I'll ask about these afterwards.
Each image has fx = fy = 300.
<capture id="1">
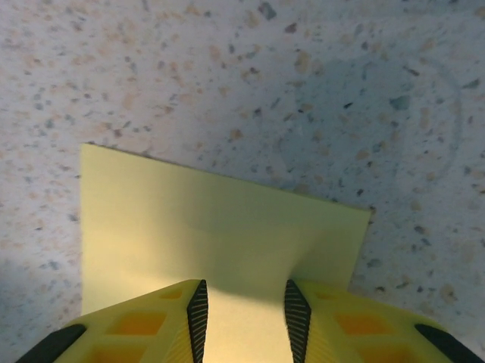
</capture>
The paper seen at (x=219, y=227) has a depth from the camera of 9.4 cm.
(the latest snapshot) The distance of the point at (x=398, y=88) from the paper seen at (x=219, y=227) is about 6.2 cm.
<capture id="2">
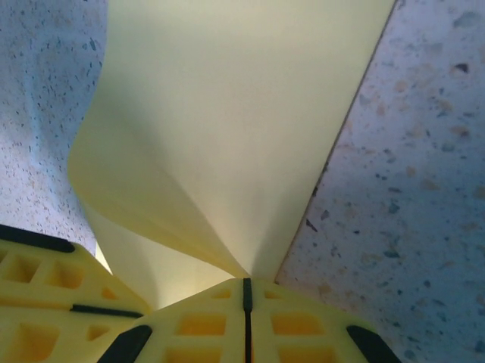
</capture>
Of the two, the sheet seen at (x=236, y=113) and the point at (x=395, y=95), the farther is the sheet seen at (x=236, y=113).
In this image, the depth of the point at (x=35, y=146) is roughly 17.2 cm.
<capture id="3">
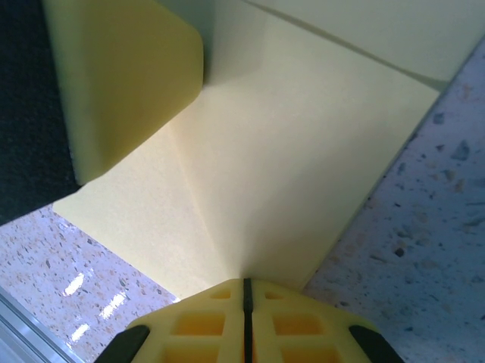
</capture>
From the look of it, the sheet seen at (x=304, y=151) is 7.1 cm from the camera.
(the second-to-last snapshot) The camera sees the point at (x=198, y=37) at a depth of 8.8 cm.
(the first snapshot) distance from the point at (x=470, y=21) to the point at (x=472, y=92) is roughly 1.5 cm
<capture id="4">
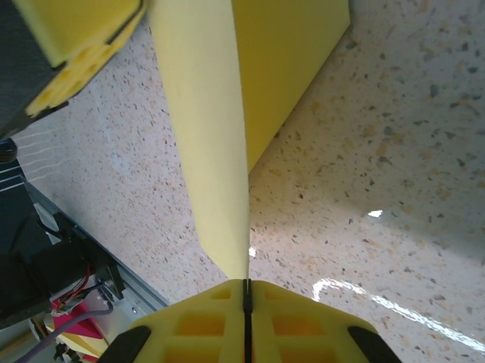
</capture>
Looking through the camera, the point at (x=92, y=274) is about 44.0 cm away.
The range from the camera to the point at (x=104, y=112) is 22.0 cm.
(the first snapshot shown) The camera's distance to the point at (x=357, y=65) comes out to 7.2 cm.
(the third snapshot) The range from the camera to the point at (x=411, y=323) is 7.3 cm.
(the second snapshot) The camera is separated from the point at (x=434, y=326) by 7.0 cm.
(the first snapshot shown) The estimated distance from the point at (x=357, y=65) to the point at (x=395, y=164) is 2.6 cm.
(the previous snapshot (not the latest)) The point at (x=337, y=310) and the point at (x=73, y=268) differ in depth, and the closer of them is the point at (x=337, y=310).
